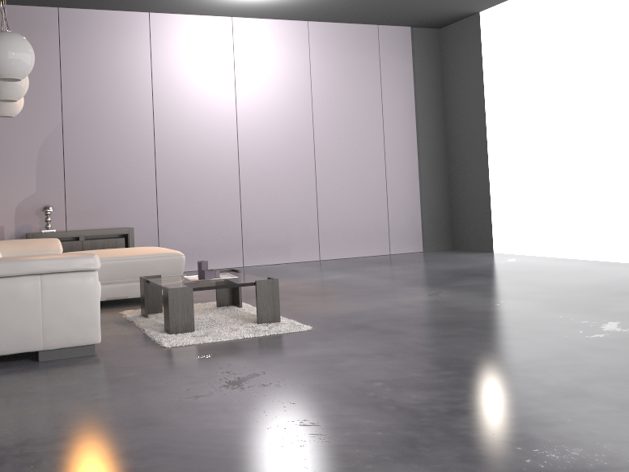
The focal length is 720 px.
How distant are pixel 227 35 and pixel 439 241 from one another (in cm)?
389

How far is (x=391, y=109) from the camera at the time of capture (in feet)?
30.6

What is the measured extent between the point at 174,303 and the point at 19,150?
13.7ft

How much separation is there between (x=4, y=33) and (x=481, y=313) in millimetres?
3342

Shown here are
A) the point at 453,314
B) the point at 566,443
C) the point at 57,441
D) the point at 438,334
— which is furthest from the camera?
the point at 453,314

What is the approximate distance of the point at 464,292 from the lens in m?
5.58

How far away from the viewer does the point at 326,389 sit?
9.69ft

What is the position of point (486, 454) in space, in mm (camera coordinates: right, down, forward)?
(499, 634, 2175)

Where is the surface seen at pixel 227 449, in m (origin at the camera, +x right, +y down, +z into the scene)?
(-0.27, 0.66, 2.30)

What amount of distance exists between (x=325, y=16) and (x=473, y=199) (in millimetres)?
2989

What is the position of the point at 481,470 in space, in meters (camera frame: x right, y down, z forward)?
(0.46, 0.64, 2.05)

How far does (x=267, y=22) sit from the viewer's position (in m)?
8.58

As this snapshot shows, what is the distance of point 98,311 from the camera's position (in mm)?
3788

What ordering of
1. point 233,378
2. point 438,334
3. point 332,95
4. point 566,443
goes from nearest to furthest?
point 566,443 < point 233,378 < point 438,334 < point 332,95

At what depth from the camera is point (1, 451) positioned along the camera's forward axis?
2361 mm

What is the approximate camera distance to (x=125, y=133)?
793cm

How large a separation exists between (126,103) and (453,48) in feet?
14.2

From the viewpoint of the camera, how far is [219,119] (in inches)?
330

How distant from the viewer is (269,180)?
28.4ft

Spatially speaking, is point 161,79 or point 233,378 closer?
point 233,378

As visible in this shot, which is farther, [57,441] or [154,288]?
[154,288]

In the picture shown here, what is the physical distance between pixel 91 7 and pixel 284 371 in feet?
19.2

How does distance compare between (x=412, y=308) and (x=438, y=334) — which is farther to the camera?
(x=412, y=308)
